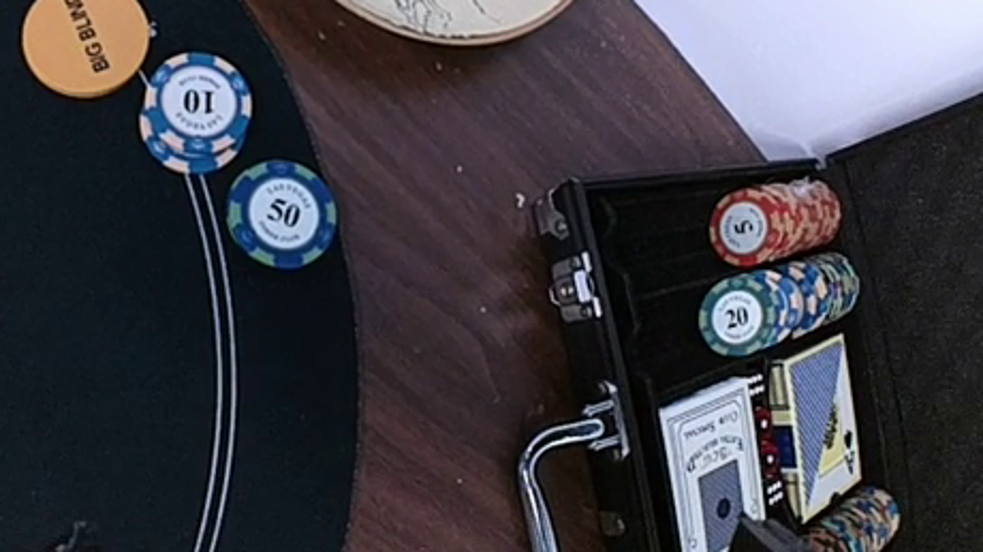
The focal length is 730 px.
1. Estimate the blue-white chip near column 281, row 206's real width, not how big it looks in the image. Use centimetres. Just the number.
4.1
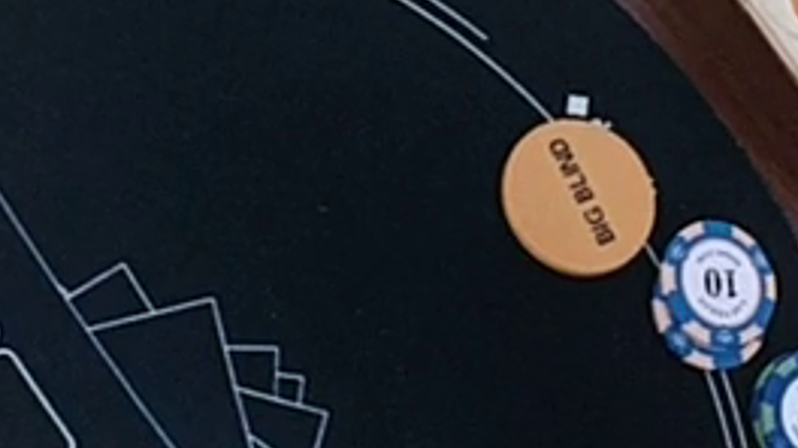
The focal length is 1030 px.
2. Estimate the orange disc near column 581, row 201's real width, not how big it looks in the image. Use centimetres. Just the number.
4.9
